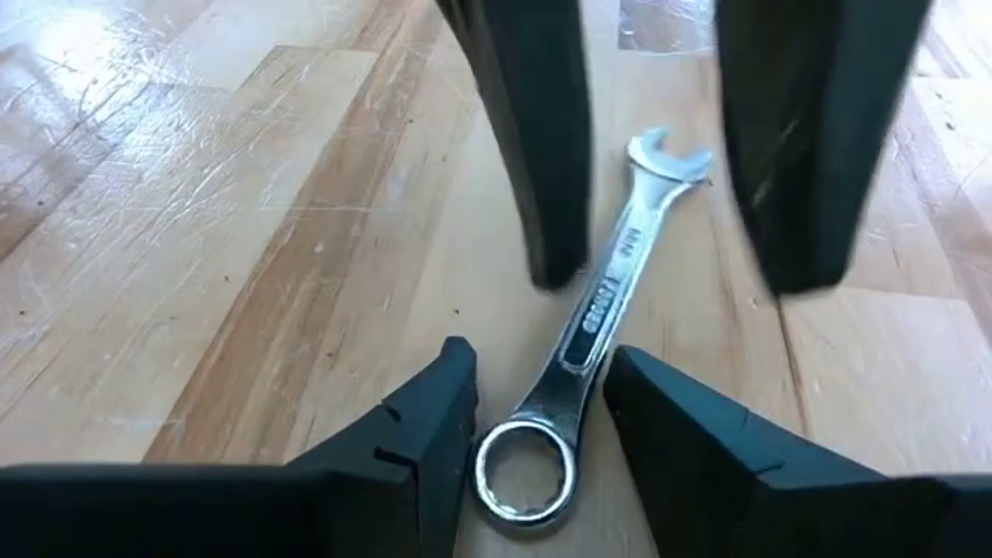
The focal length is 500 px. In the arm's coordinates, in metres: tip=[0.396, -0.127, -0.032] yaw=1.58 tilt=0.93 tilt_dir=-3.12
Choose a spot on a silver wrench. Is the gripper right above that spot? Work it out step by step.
Silver wrench: at (597, 316)
Where the gripper would land: (547, 371)
Gap right in the picture ≈ 0.012 m
Gap up in the picture ≈ 0.012 m
Picture right, in the arm's axes = (cos(yaw), sin(yaw)) = (cos(1.58), sin(1.58)) = (-0.009, 1.000)
Picture up, in the arm's axes = (-sin(yaw), cos(yaw)) = (-1.000, -0.009)
Move = gap right × picture right + gap up × picture up = 0.012 × (-0.009, 1.000) + 0.012 × (-1.000, -0.009) = (-0.012, 0.012) m
Target = tip + move = (0.396, -0.127) + (-0.012, 0.012) = (0.384, -0.115) m
Distance to move = √((-0.012)² + 0.012²) = 0.017 m
Lined up (within 0.02 m)? 0.017 < 0.02, so yes
